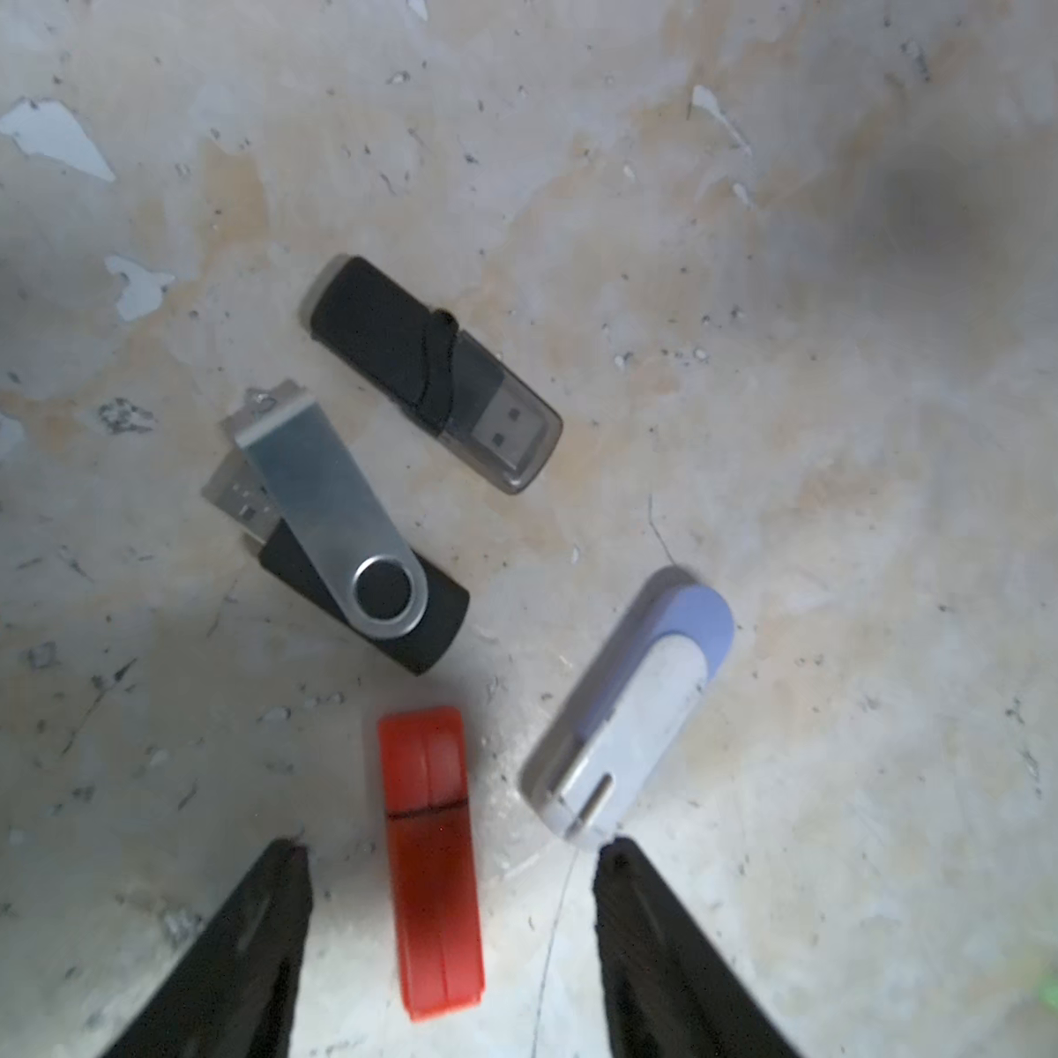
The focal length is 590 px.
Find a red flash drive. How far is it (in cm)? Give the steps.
Pixel: (432, 865)
Endpoints: (390, 867), (472, 860)
Span in the image = √((472 - 390)² + (867 - 860)²) = 82 px
Physical span ≈ 1.6 cm
Depth = focal length × physical span / span in the image = 590 × 1.6 / 82 = 11.5 cm
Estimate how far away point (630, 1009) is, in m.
0.08
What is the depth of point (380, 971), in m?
0.12
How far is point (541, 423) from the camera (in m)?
0.13
